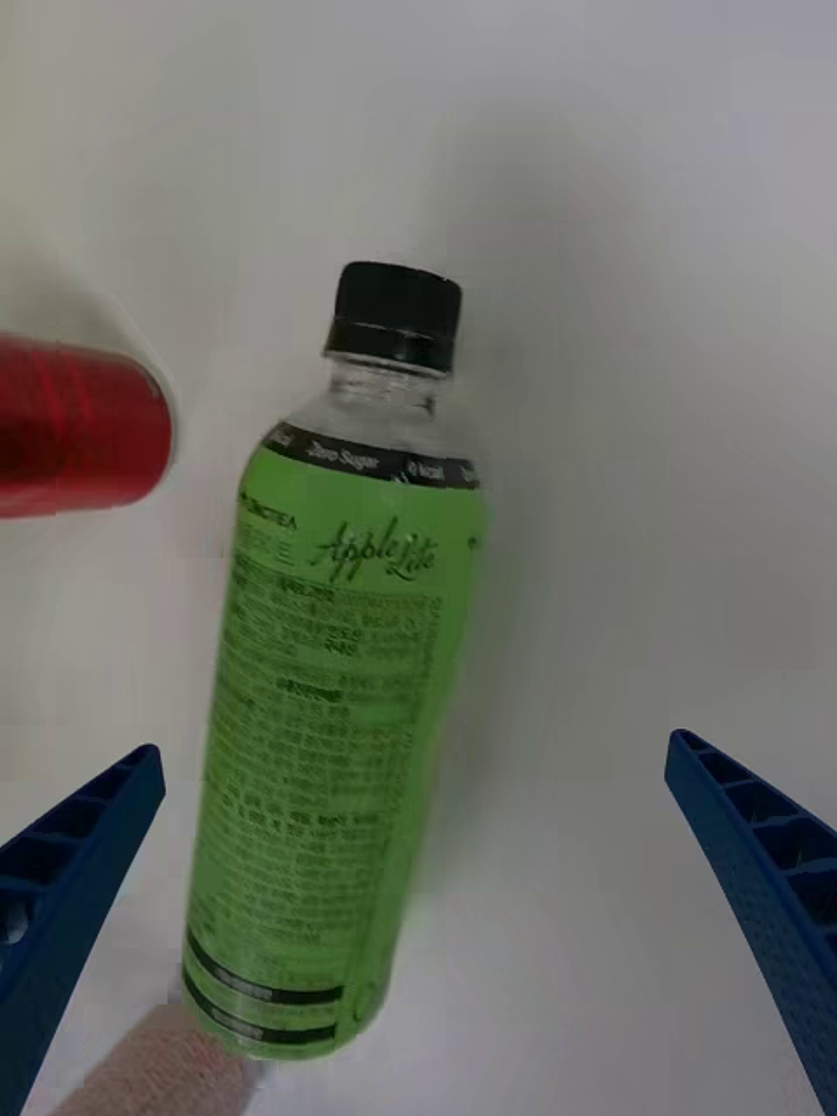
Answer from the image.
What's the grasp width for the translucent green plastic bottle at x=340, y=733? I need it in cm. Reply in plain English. The physical width of the translucent green plastic bottle at x=340, y=733 comes out to 5.8cm.
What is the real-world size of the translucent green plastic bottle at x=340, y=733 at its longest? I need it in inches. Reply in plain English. Judging from the image, the translucent green plastic bottle at x=340, y=733 is about 7.9in long.
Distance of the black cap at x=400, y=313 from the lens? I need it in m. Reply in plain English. The range from the camera to the black cap at x=400, y=313 is 0.156m.
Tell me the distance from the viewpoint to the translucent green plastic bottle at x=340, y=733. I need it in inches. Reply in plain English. The translucent green plastic bottle at x=340, y=733 sits 6.2in from the camera.
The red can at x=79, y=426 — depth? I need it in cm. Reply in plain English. The z-distance from the camera to the red can at x=79, y=426 is 19.3cm.
